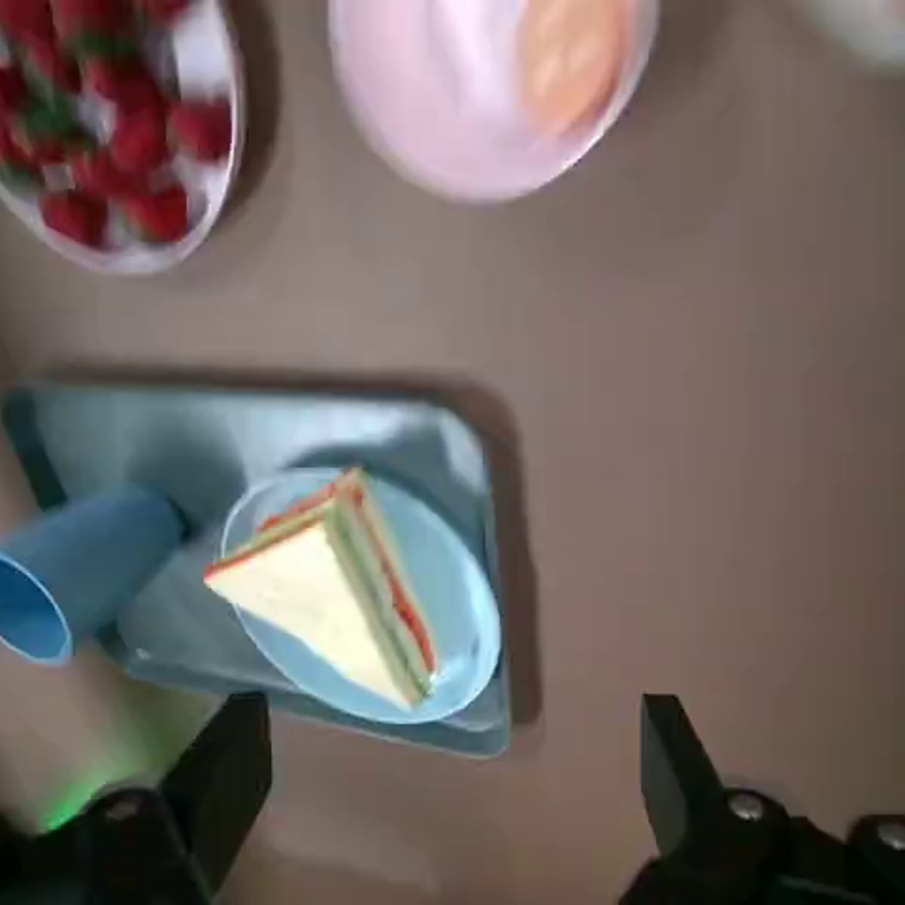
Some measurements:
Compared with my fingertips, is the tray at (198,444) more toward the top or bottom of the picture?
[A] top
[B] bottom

A

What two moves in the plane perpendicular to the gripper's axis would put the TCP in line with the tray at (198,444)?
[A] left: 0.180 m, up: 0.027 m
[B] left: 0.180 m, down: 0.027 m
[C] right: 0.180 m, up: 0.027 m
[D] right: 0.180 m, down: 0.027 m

A

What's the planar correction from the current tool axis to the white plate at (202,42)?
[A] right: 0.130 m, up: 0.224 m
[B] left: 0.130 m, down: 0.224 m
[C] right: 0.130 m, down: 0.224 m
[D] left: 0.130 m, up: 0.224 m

D

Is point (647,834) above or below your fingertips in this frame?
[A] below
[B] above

A

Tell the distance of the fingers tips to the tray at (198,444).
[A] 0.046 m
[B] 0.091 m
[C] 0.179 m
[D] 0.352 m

D

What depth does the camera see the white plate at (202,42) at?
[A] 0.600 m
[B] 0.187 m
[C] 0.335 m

C

